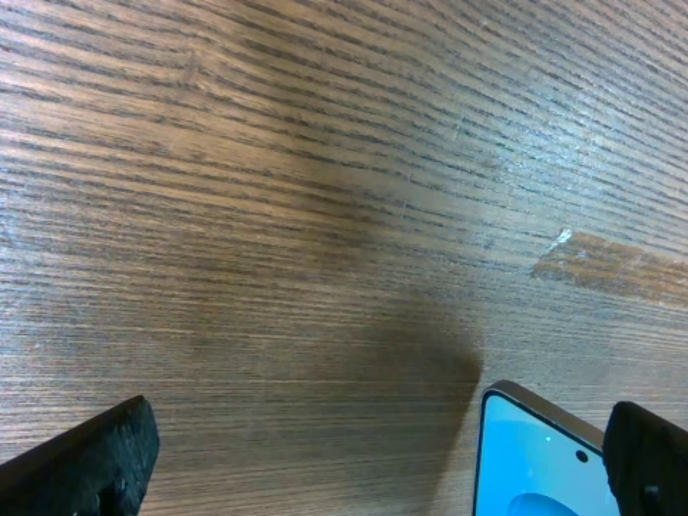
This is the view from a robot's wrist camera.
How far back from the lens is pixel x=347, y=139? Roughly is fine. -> About 0.10 m
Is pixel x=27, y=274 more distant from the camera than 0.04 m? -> Yes
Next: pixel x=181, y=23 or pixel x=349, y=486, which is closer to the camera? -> Pixel x=181, y=23
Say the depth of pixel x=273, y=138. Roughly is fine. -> About 0.09 m
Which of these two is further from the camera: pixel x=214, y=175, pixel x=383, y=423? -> Pixel x=383, y=423
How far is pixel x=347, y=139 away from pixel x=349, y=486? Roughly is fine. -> About 0.12 m
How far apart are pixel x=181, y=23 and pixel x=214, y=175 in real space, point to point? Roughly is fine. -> About 0.03 m
